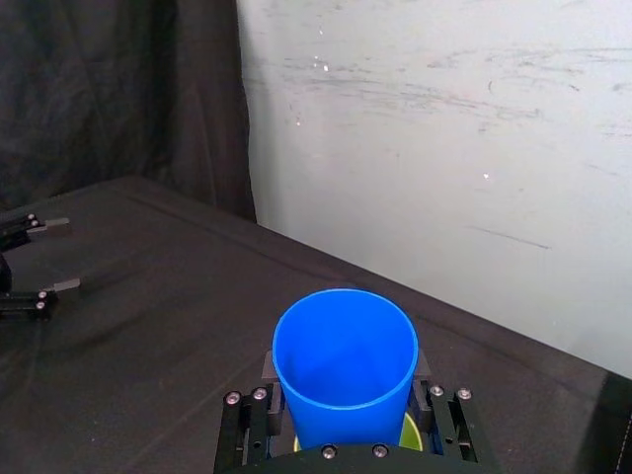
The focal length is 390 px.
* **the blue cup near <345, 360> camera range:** 0.19 m
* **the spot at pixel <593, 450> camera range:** 0.26 m
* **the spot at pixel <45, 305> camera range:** 0.30 m
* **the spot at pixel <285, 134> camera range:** 0.84 m
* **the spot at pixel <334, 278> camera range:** 0.45 m
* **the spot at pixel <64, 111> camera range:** 0.66 m
